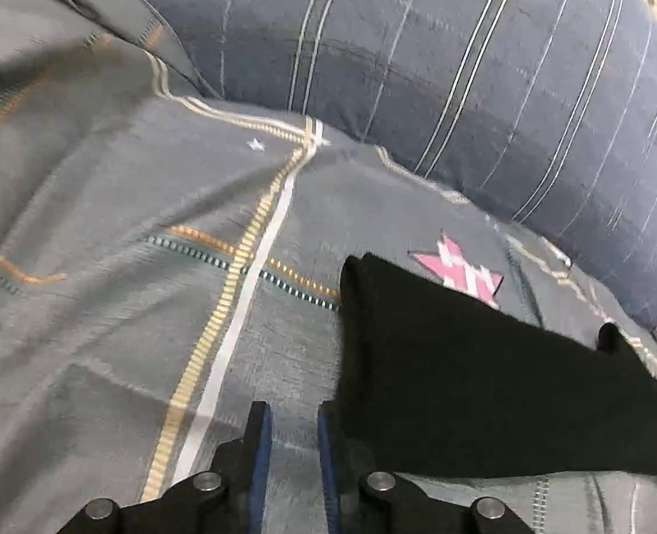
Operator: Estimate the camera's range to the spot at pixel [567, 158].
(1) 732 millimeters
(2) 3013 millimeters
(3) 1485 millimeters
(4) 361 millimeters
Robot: (4)
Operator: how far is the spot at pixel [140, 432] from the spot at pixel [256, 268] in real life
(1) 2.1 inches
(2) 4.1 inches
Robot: (2)
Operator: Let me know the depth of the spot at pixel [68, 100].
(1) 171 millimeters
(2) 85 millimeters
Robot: (1)
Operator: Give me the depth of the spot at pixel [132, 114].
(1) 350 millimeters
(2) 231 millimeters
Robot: (2)
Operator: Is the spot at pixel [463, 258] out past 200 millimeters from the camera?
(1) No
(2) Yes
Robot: (2)
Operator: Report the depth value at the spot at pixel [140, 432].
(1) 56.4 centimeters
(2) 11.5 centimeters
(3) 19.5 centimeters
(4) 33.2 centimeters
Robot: (2)
